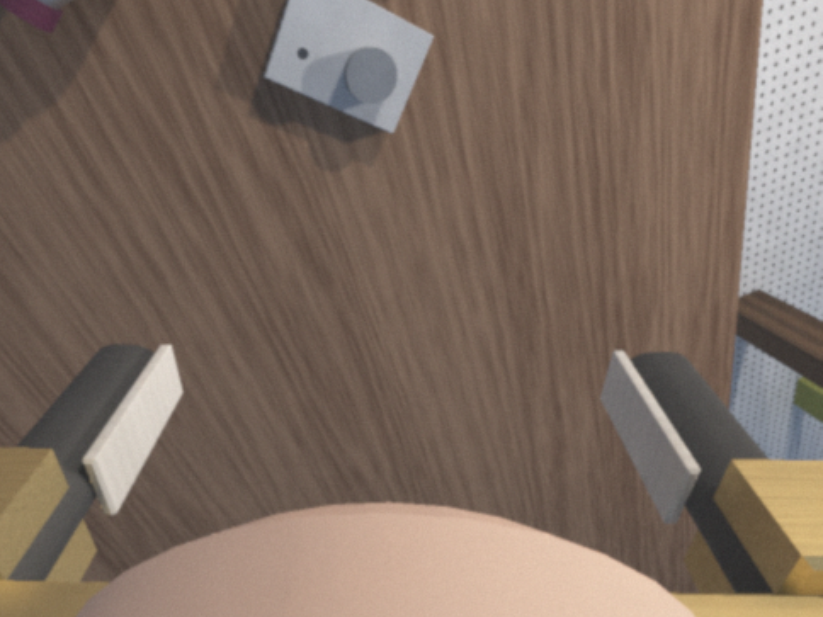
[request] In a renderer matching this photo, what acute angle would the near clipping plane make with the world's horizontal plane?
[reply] 32 deg
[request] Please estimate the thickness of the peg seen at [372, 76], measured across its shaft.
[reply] 34 mm
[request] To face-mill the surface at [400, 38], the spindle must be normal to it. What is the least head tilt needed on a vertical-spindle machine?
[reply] 0 deg
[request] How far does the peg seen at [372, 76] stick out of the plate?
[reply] 13 mm
